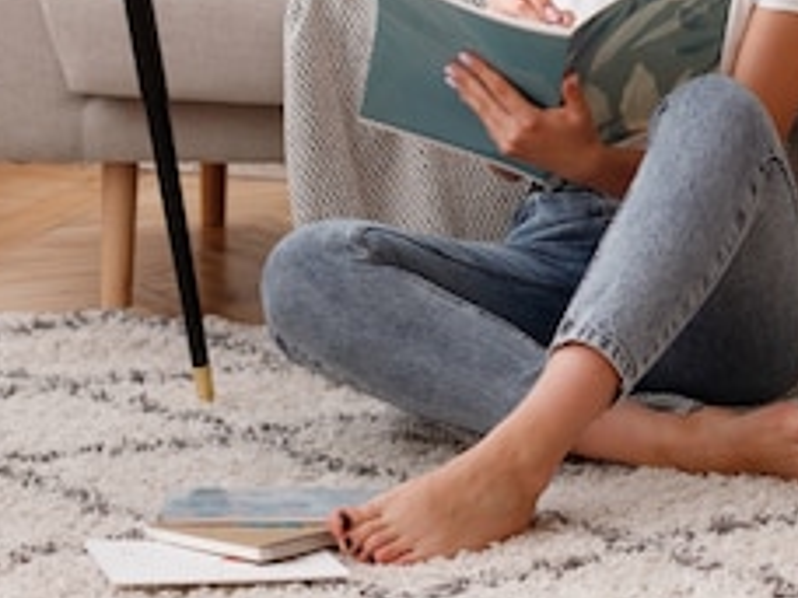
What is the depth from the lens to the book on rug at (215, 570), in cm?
234.4
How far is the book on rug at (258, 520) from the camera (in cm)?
242.0
